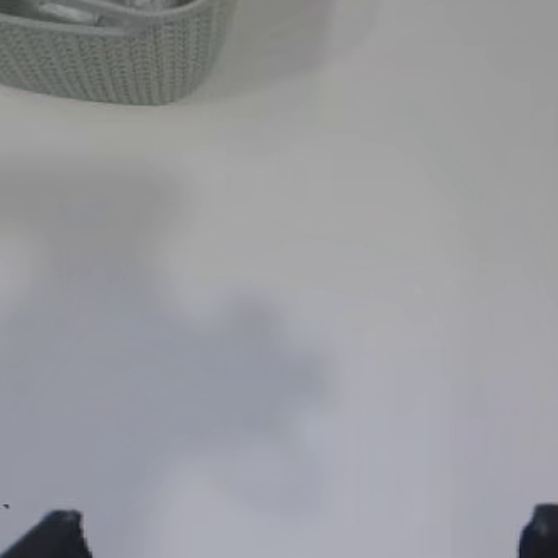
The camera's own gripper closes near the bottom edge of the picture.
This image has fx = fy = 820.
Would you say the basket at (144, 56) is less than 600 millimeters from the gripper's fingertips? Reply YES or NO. YES
